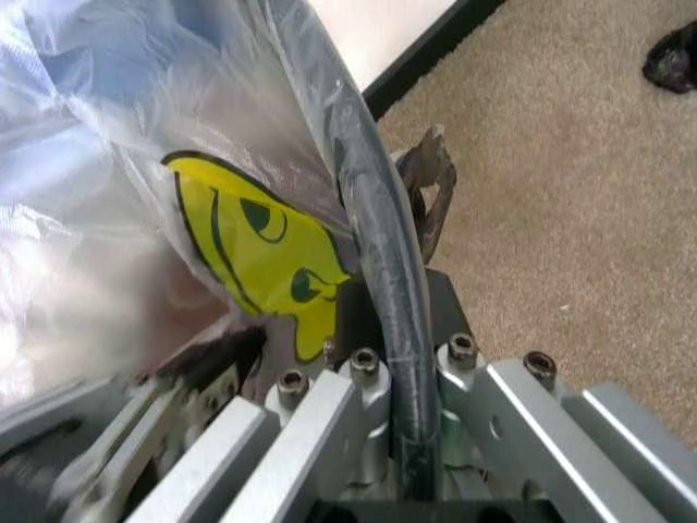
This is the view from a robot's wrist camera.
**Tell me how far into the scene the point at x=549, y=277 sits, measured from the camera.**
about 39.0 centimeters

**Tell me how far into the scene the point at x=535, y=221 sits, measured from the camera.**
about 40.8 centimeters

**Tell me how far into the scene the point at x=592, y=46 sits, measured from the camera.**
about 41.9 centimeters

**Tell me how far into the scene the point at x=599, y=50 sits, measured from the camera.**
about 41.5 centimeters

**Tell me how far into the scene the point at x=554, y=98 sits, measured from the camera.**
about 42.6 centimeters

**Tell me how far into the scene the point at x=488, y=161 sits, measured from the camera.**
about 44.3 centimeters

